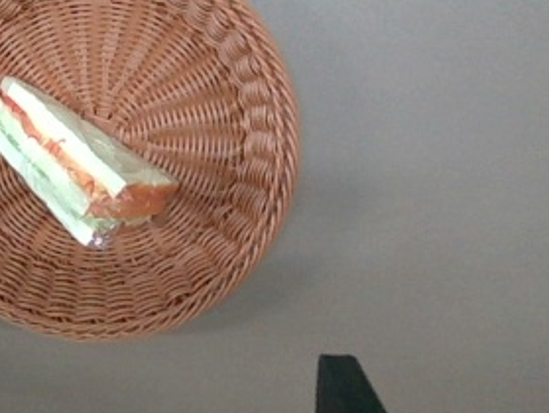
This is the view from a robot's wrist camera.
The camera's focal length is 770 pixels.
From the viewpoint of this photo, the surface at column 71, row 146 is 0.48 m away.
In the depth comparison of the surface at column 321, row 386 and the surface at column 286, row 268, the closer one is the surface at column 321, row 386.
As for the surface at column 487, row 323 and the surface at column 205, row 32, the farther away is the surface at column 487, row 323.
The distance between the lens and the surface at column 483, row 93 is 0.61 m.
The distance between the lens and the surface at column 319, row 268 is 0.62 m.
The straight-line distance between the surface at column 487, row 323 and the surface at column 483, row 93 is 0.18 m.
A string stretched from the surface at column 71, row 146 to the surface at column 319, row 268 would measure 0.23 m.
